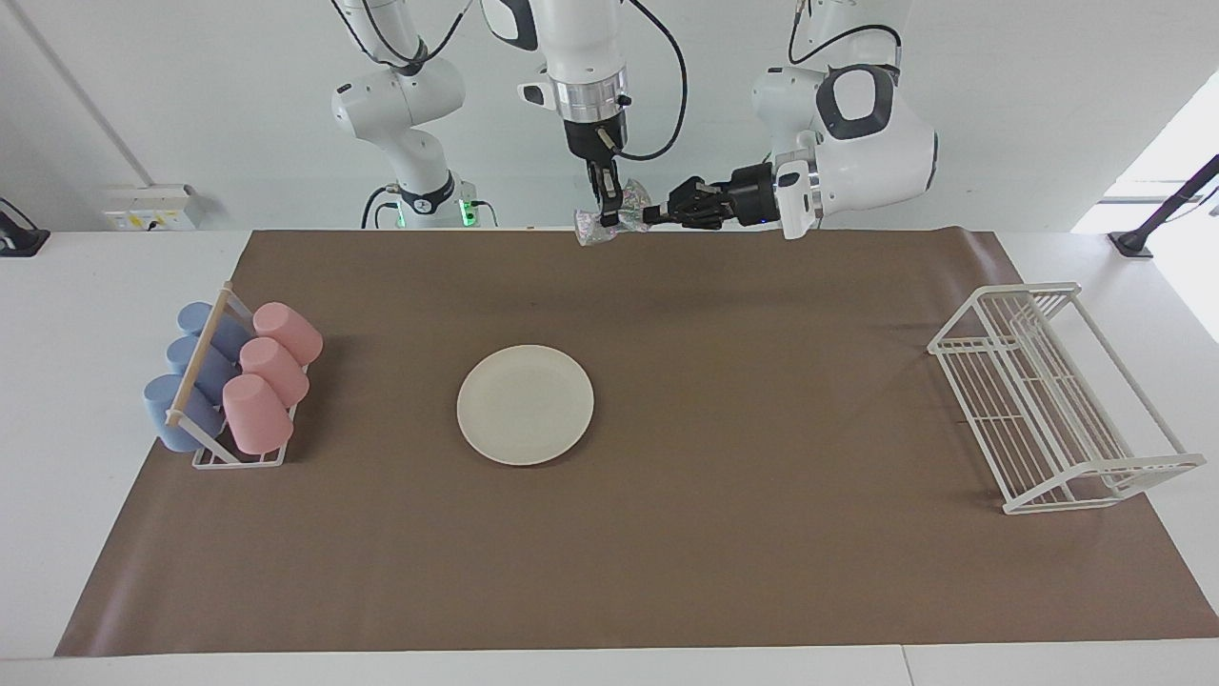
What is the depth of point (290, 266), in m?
1.173
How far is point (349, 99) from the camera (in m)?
1.067
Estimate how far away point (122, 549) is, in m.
0.844
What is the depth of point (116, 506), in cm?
88.2
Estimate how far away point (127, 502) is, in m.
0.883
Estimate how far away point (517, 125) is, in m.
1.746
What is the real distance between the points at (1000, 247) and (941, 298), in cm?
23.1
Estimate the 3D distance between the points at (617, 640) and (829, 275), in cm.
79.4
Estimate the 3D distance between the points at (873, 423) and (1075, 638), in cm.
38.1
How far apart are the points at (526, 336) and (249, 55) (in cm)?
118.4
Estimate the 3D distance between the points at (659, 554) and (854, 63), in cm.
69.9
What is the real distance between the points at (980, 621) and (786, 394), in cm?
41.7
